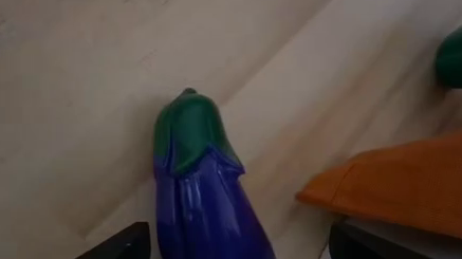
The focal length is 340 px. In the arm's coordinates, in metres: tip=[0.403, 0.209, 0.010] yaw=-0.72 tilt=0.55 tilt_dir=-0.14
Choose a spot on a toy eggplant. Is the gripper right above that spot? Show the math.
Toy eggplant: at (210, 230)
Going straight down, the gripper lands at: (242, 241)
Error right in the image ≈ -0.016 m
Error up in the image ≈ 0.007 m
Image right, in the arm's axes = (cos(yaw), sin(yaw)) = (cos(-0.72), sin(-0.72)) = (0.752, -0.659)
Image up, in the arm's axes = (-sin(yaw), cos(yaw)) = (0.659, 0.752)
Move = error right · image right + error up · image up = -0.016 · (0.752, -0.659) + 0.007 · (0.659, 0.752) = (-0.007, 0.016) m
New position = tip + move = (0.403, 0.209) + (-0.007, 0.016) = (0.396, 0.225) m
Length of the move = √((-0.007)² + 0.016²) = 0.017 m
Lined up (within 0.02 m)? 0.017 < 0.02, so yes
